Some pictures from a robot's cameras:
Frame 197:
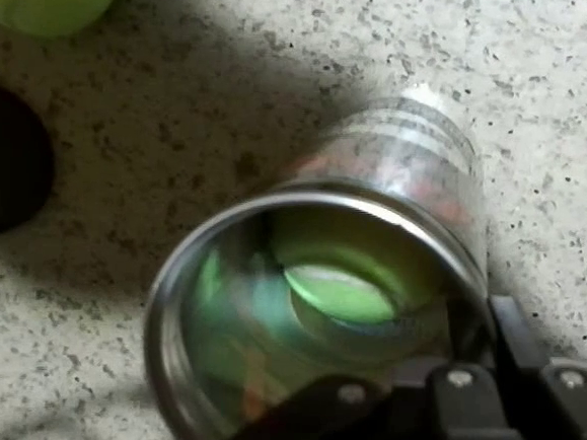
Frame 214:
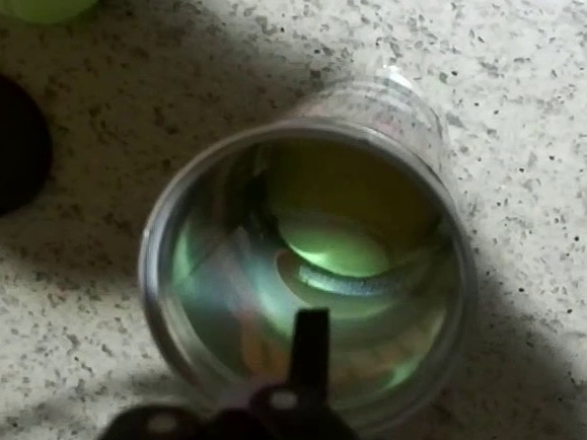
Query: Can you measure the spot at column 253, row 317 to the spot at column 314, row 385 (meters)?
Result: 0.079
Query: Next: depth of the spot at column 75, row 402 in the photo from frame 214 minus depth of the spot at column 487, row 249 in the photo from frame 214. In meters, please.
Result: 0.057
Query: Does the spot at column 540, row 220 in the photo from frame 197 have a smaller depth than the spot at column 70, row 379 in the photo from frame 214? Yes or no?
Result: yes
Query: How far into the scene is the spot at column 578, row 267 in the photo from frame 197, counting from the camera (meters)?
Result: 0.359
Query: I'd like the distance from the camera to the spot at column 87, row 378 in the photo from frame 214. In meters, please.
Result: 0.432
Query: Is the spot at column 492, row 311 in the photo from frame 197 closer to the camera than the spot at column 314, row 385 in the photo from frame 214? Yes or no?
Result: no
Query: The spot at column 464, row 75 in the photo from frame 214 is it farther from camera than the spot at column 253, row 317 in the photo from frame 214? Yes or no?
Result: yes
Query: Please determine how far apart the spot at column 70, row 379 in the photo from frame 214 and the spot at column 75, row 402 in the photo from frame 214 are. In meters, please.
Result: 0.015
